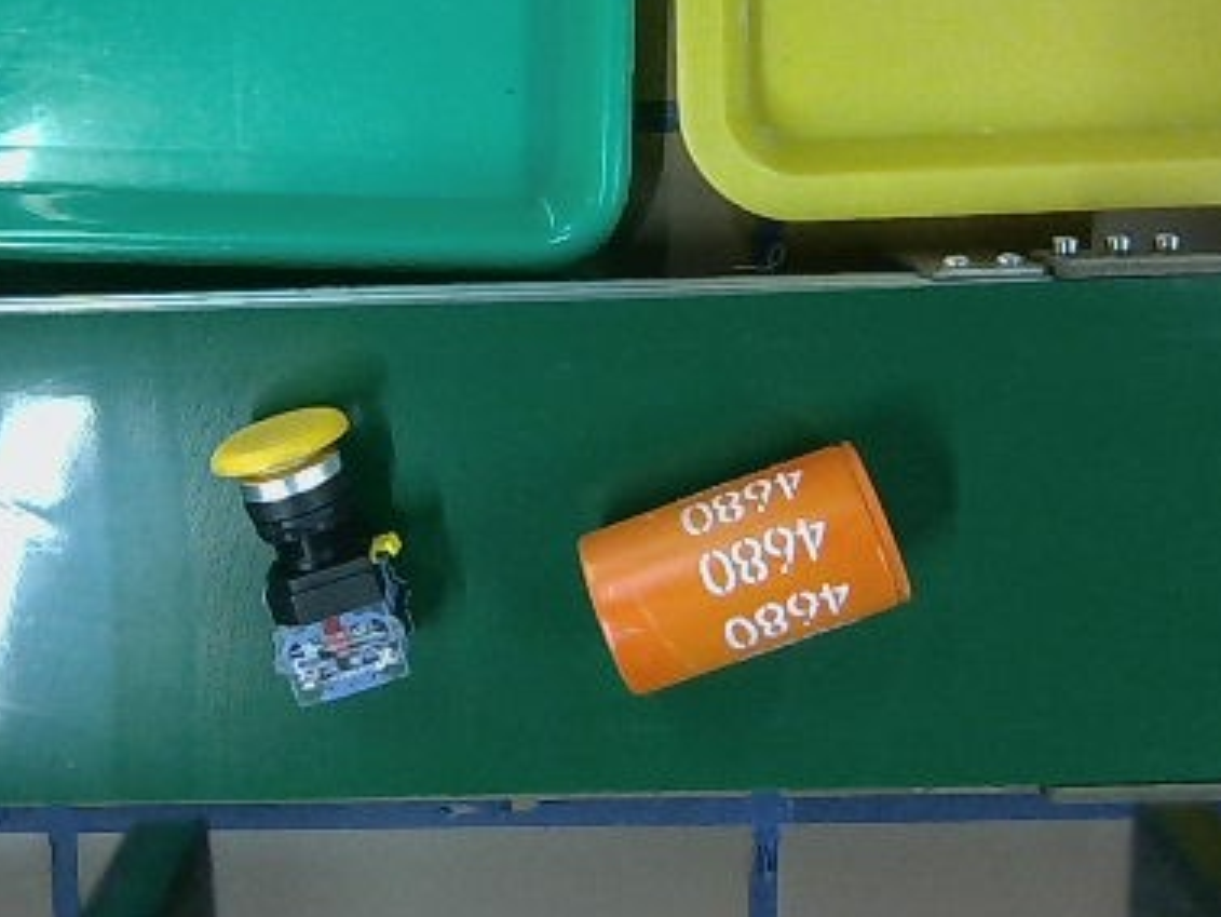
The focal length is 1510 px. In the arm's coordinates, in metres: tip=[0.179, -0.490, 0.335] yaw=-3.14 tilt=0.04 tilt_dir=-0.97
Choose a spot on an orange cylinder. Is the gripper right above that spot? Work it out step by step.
Orange cylinder: pixel (772, 558)
Where the gripper would land: (615, 426)
Offset right in the image ≈ 0.041 m
Offset up in the image ≈ -0.032 m
Image right, in the arm's axes = (cos(yaw), sin(yaw)) = (cos(-3.14), sin(-3.14)) = (-1.000, -0.002)
Image up, in the arm's axes = (-sin(yaw), cos(yaw)) = (0.002, -1.000)
Move = offset right × image right + offset up × image up = 0.041 × (-1.000, -0.002) + (-0.032) × (0.002, -1.000) = (-0.041, 0.032) m
Target = tip + move = (0.179, -0.490) + (-0.041, 0.032) = (0.138, -0.458) m
Distance to move = √((-0.041)² + 0.032²) = 0.052 m
Lined up (within 0.02 m)? 0.052 ≥ 0.02, so no
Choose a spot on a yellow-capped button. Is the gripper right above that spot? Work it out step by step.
Yellow-capped button: pixel (280, 445)
Where the gripper would land: (615, 426)
Offset right in the image ≈ -0.092 m
Offset up in the image ≈ -0.001 m
Image right, in the arm's axes = (cos(yaw), sin(yaw)) = (cos(-3.14), sin(-3.14)) = (-1.000, -0.002)
Image up, in the arm's axes = (-sin(yaw), cos(yaw)) = (0.002, -1.000)
Move = offset right × image right + offset up × image up = -0.092 × (-1.000, -0.002) + (-0.001) × (0.002, -1.000) = (0.092, 0.001) m
Target = tip + move = (0.179, -0.490) + (0.092, 0.001) = (0.271, -0.489) m
Distance to move = √(0.092² + 0.001²) = 0.092 m
Lined up (within 0.02 m)? 0.092 ≥ 0.02, so no
